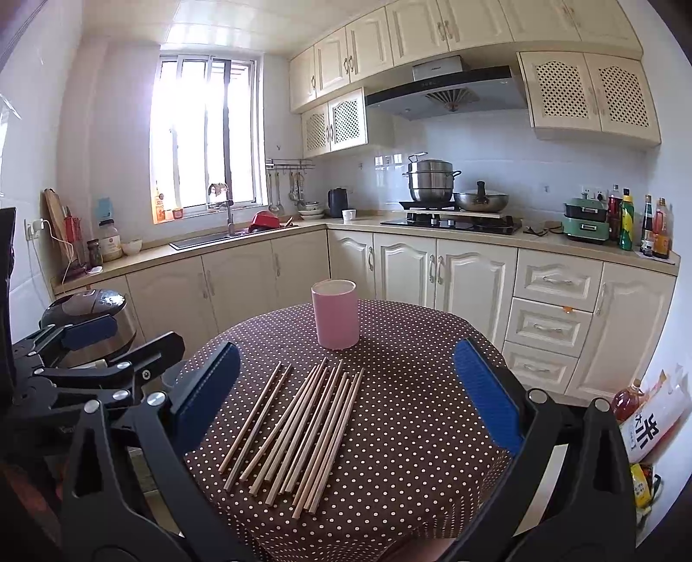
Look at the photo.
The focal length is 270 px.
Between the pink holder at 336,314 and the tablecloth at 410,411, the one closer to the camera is the tablecloth.
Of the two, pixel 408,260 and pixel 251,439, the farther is pixel 408,260.
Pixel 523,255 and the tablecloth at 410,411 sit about 3.1 ft from each other.
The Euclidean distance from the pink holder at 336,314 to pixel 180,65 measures 7.5 ft.
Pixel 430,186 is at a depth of 4.7 ft.
